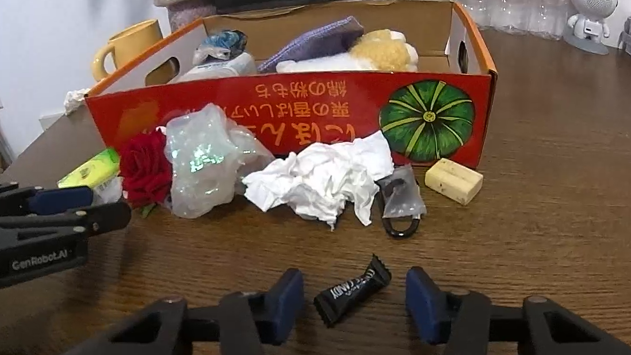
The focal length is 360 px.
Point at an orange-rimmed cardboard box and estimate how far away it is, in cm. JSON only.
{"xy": [432, 114], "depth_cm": 21.4}
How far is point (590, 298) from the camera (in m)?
0.156
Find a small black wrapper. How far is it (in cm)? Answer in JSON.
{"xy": [339, 299], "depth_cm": 16.4}
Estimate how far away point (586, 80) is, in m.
0.364
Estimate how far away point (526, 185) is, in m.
0.226
